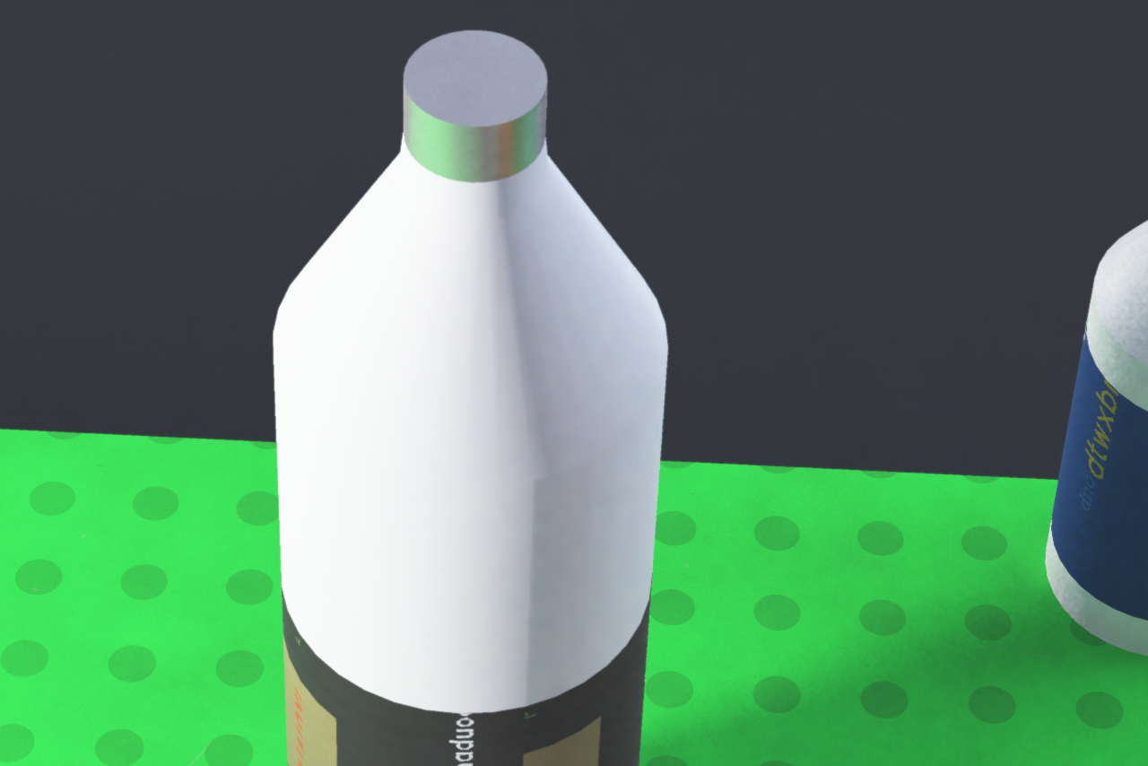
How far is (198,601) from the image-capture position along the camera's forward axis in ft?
3.684

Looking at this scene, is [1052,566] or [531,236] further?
[1052,566]

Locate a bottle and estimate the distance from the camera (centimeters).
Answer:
(468, 448), 84.1 centimeters

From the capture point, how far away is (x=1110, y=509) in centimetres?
108.8

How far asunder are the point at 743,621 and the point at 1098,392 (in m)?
0.128

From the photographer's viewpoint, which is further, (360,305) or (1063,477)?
(1063,477)

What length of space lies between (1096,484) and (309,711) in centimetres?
26.5

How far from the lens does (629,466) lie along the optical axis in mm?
866

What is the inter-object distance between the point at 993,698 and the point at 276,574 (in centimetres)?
20.8

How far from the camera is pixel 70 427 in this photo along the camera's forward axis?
2130mm

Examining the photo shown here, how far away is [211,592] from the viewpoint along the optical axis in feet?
3.692

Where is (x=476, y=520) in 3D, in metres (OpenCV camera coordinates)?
(-0.021, 0.030, 0.852)

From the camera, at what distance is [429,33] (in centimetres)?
236.2

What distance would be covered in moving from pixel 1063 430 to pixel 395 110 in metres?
0.448

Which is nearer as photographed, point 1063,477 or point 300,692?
point 300,692

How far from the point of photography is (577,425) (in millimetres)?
847

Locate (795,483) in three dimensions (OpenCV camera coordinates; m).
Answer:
(0.066, 0.030, 1.162)

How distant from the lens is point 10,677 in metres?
1.101
